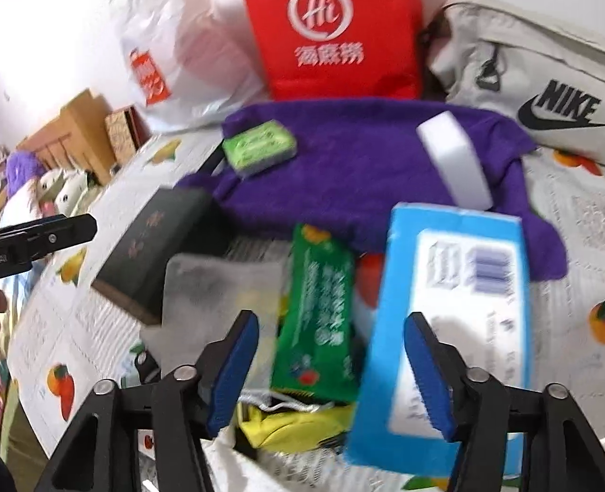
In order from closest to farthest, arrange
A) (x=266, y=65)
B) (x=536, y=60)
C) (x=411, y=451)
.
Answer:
(x=411, y=451) → (x=536, y=60) → (x=266, y=65)

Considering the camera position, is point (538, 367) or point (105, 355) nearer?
point (538, 367)

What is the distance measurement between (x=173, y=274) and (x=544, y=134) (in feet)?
1.391

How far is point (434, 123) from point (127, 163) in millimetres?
523

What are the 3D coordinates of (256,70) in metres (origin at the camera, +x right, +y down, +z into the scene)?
(-0.084, -0.292, 0.423)

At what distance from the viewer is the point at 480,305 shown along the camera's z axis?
128 millimetres

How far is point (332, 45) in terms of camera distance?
0.315 m

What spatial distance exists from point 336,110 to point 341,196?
0.148 metres

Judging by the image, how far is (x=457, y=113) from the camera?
11.43 inches

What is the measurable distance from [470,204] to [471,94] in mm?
183

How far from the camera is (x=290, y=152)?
0.323m

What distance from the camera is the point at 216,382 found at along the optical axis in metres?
0.075

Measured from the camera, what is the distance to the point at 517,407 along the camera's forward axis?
0.057 m

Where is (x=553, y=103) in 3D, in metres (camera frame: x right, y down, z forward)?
(0.290, -0.169, 0.216)

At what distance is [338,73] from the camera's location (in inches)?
13.61

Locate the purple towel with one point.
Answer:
(359, 166)

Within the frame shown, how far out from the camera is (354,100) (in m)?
0.335

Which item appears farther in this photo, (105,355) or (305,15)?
(305,15)
